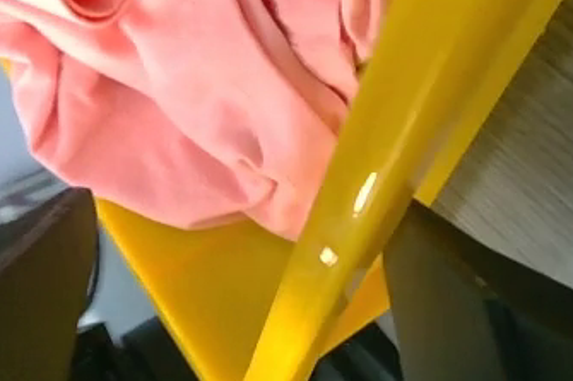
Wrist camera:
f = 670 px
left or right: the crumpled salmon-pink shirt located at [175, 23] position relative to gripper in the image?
Left.
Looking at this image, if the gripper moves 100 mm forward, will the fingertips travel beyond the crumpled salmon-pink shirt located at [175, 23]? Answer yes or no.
Yes.
